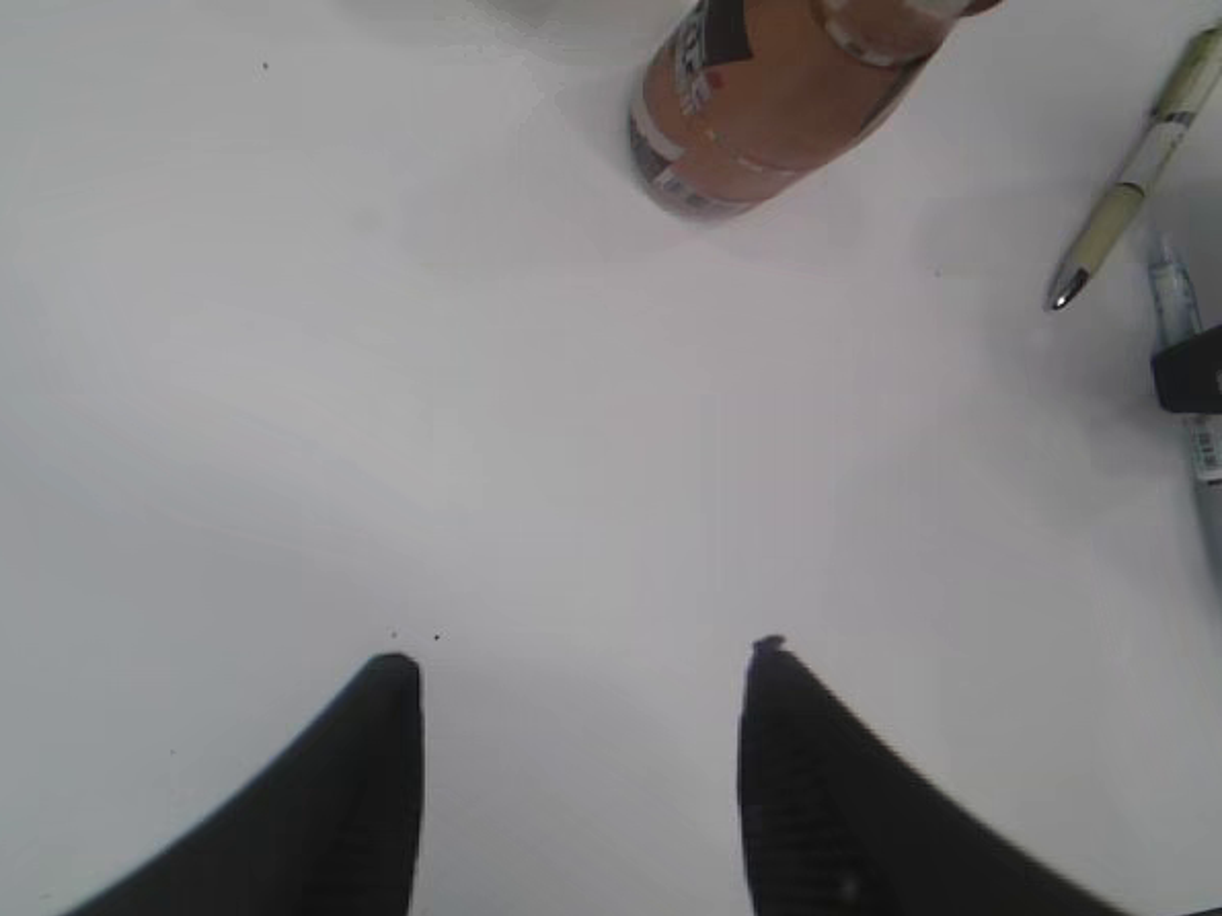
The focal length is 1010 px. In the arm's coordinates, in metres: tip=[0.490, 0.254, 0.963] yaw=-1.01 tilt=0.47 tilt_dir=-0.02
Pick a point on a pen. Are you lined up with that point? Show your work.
Pen: at (1192, 83)
Spot straight below the gripper: (405, 578)
Error right in the image: about 0.288 m
Error up in the image: about 0.179 m
Image right, in the arm's axes = (cos(yaw), sin(yaw)) = (cos(-1.01), sin(-1.01)) = (0.532, -0.847)
Image up, in the arm's axes = (-sin(yaw), cos(yaw)) = (0.847, 0.532)
Move = error right * image right + error up * image up = 0.288 * (0.532, -0.847) + 0.179 * (0.847, 0.532) = (0.305, -0.149) m
Goal = tip + move = (0.490, 0.254) + (0.305, -0.149) = (0.795, 0.105) m
Length of the move = sqrt(0.305^2 + (-0.149)^2) = 0.339 m
Lined up (within 0.02 m)? 0.339 >= 0.02, so no
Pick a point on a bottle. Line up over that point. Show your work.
Bottle: at (758, 91)
Spot straight below the gripper: (405, 578)
Error right in the image: about 0.076 m
Error up in the image: about 0.126 m
Image right, in the arm's axes = (cos(yaw), sin(yaw)) = (cos(-1.01), sin(-1.01)) = (0.532, -0.847)
Image up, in the arm's axes = (-sin(yaw), cos(yaw)) = (0.847, 0.532)
Move = error right * image right + error up * image up = 0.076 * (0.532, -0.847) + 0.126 * (0.847, 0.532) = (0.147, 0.003) m
Goal = tip + move = (0.490, 0.254) + (0.147, 0.003) = (0.637, 0.257) m
Length of the move = sqrt(0.147^2 + 0.003^2) = 0.147 m
Lined up before moving (within 0.02 m)? 0.147 >= 0.02, so no
